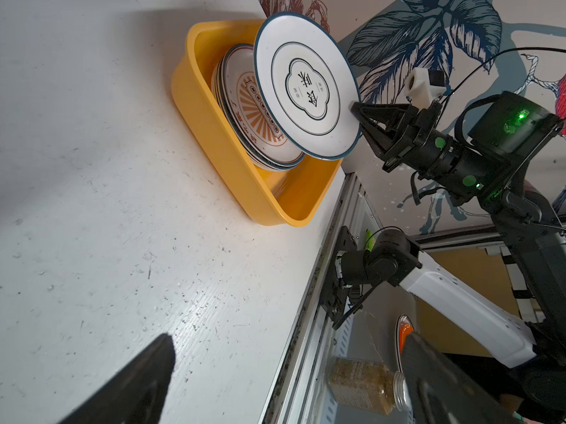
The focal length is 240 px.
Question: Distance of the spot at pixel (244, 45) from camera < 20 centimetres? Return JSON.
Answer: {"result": false}

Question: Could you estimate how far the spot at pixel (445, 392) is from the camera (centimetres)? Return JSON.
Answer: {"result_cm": 6.8}

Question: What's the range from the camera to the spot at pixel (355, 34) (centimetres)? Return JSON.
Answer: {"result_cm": 50.9}

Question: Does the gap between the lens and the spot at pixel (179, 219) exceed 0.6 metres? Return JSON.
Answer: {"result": false}

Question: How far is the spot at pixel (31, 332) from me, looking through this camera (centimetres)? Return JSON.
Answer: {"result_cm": 16.7}

